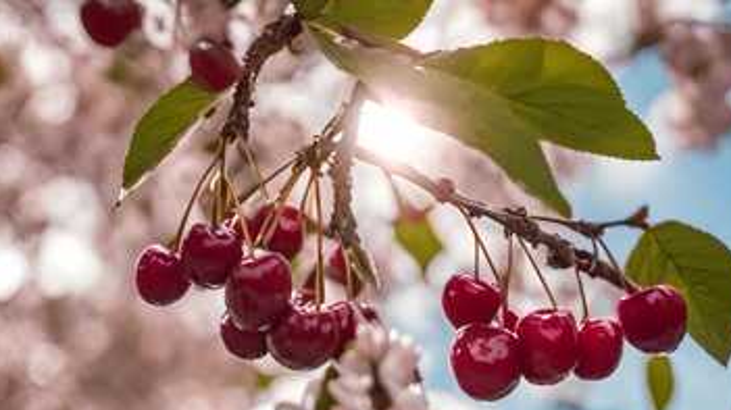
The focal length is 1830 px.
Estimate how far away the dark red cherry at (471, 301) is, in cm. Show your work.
Opposite edges: (441, 301), (501, 301)
Actual span ≈ 2.1 cm
Apparent span = 501 - 441 = 60 px
Distance = focal length · actual span / apparent span = 1830 · 2.1 / 60 = 64.0 cm
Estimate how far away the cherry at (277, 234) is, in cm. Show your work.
Opposite edges: (248, 230), (304, 231)
Actual span ≈ 2.2 cm
Apparent span = √((304 - 248)² + (231 - 230)²) = 56 px
Distance = focal length · actual span / apparent span = 1830 · 2.2 / 56 = 71.9 cm
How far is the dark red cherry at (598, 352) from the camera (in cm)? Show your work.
Opposite edges: (598, 317), (598, 380)
Actual span ≈ 2.2 cm
Apparent span = 380 - 317 = 63 px
Distance = focal length · actual span / apparent span = 1830 · 2.2 / 63 = 63.9 cm
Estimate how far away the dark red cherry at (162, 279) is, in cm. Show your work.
Opposite edges: (160, 244), (160, 306)
Actual span ≈ 2.2 cm
Apparent span = 306 - 244 = 62 px
Distance = focal length · actual span / apparent span = 1830 · 2.2 / 62 = 64.9 cm
